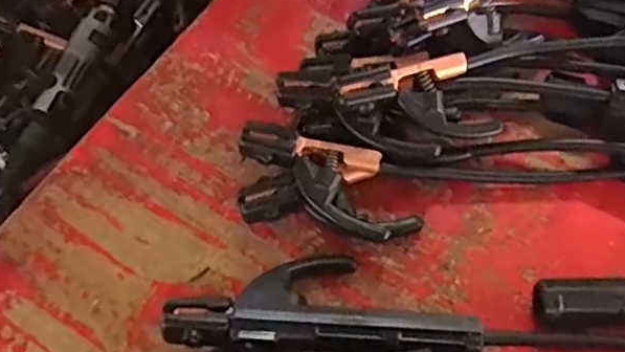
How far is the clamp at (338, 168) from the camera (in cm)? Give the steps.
Edges: (238, 194), (423, 222)
Physical size ~ 13.7 cm
Size in pixels = sqrt((423 - 238)**2 + (222 - 194)**2) = 187 px
Focal length ~ 630 px
Distance from the camera = focal length * physical size / size in pixels = 630 * 13.7 / 187 = 46.2 cm
